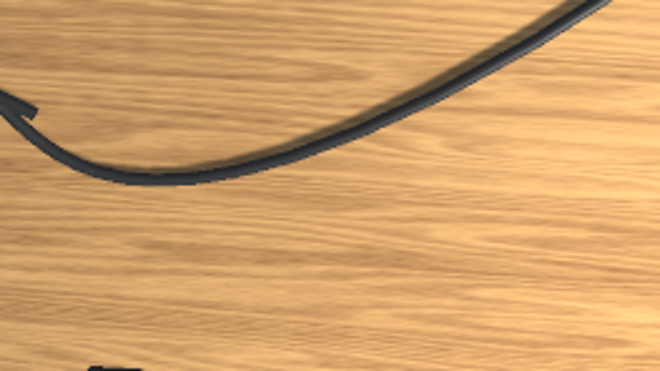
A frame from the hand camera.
Input: For the log: distance between the surface at (646, 76) and the surface at (264, 271)?
Output: ~7.5 inches
Input: How far is the surface at (51, 226) from me, looking through this camera?
Output: ~17.5 inches
Input: How far into the scene is the surface at (646, 76), counting from the camera?
Output: ~15.6 inches
Input: what is distance of the surface at (264, 271) to the camera
Output: ~17.6 inches
